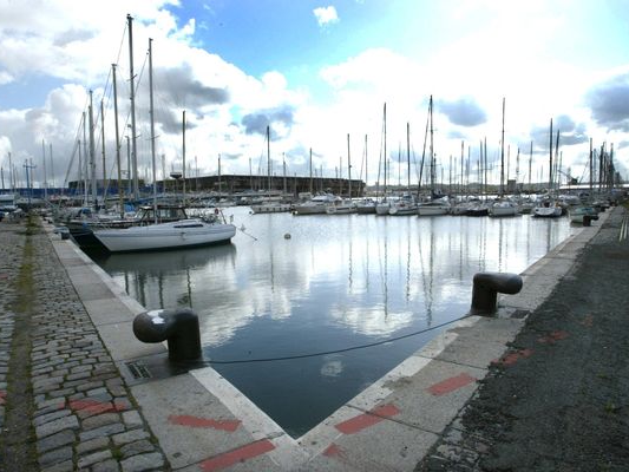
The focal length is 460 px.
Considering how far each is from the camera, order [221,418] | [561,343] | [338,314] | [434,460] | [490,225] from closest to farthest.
[434,460] < [221,418] < [561,343] < [338,314] < [490,225]

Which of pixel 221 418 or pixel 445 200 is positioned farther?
pixel 445 200

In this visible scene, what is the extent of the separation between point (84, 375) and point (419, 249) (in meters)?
21.4

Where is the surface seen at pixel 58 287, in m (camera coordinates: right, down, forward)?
(-6.72, 1.35, 12.01)

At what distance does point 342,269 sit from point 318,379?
1192 cm

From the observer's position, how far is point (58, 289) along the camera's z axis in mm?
11673

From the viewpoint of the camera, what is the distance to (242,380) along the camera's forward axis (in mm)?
7102

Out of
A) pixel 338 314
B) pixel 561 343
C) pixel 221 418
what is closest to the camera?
pixel 221 418

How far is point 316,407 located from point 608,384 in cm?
349

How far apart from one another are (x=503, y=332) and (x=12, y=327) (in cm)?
833

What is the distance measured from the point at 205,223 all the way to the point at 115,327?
21.5 meters

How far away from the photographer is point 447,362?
6.19 metres

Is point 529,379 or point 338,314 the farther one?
point 338,314

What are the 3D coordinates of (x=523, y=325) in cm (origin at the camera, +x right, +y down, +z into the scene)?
(355, 152, 795)

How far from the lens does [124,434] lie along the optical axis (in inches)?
168

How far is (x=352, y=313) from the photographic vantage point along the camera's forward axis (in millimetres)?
11452

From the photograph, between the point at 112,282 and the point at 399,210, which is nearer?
the point at 112,282

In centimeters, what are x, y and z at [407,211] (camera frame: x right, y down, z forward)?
(1239, -321, 6194)

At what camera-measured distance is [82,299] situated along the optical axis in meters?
10.5

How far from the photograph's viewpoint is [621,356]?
6.39 m

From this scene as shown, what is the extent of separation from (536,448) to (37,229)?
38.6 m

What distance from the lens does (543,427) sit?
14.5 feet

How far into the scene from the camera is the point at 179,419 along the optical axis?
460cm
